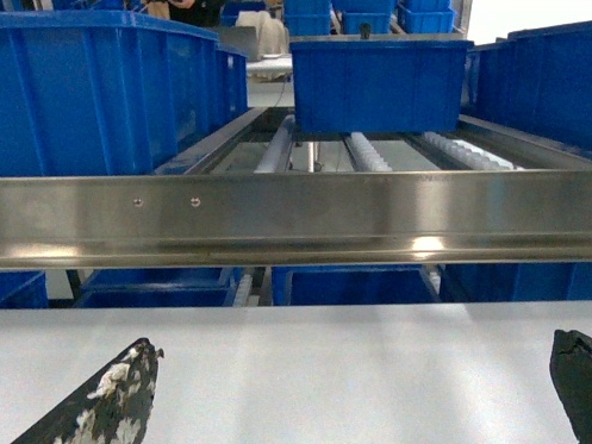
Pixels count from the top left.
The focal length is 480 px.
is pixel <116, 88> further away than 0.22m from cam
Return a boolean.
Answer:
true
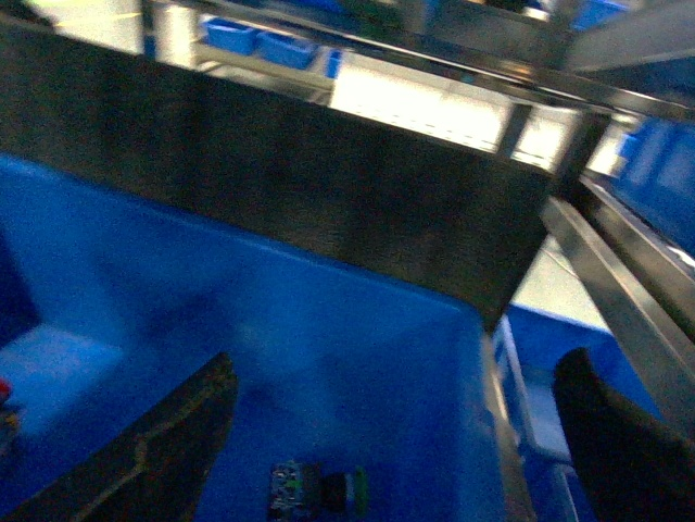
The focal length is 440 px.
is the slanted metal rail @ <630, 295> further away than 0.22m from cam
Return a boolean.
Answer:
true
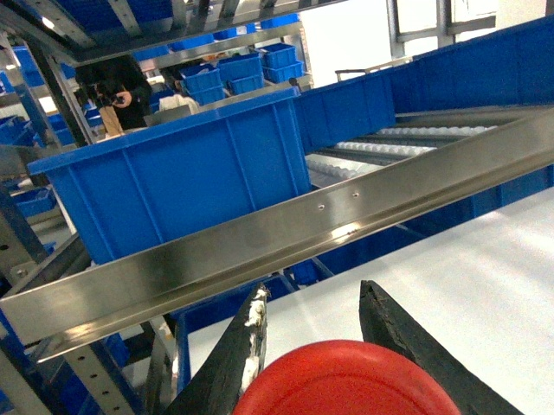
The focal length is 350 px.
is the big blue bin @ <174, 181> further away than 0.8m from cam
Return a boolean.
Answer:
false
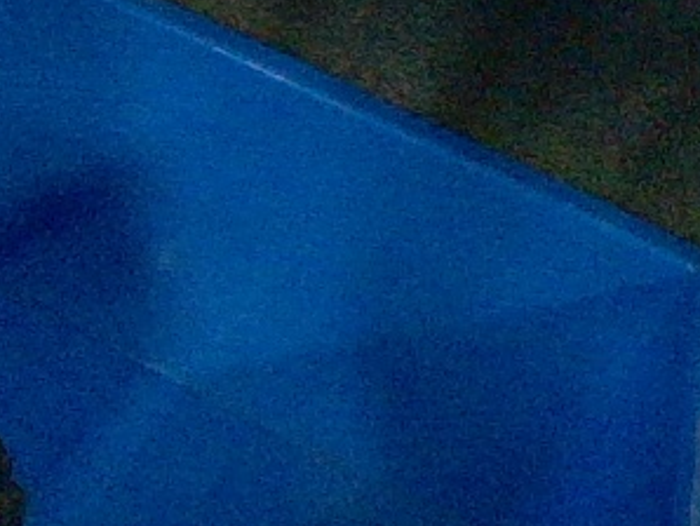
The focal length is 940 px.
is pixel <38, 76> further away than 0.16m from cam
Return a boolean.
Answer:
true
